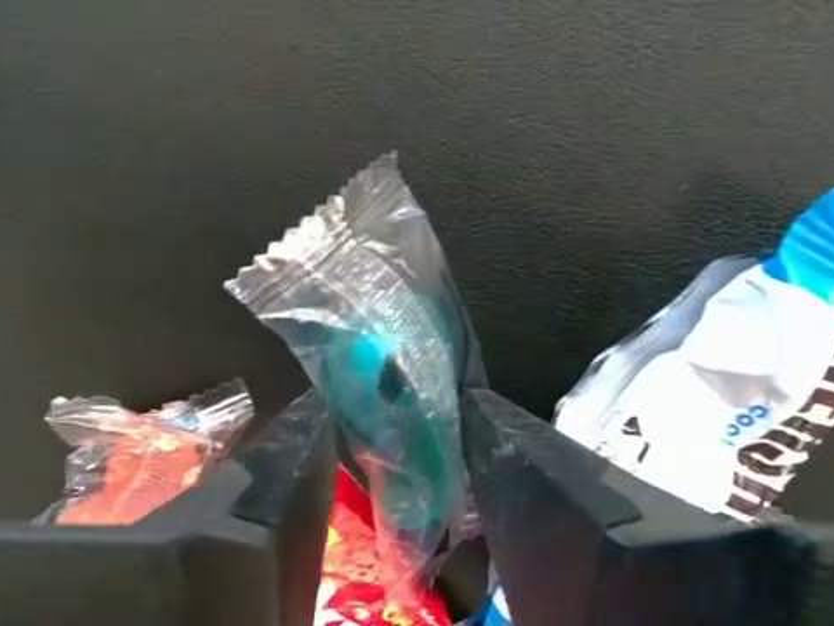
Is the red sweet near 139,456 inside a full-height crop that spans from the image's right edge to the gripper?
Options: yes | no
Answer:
no
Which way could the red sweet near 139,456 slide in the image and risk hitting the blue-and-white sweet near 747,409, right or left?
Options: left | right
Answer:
right
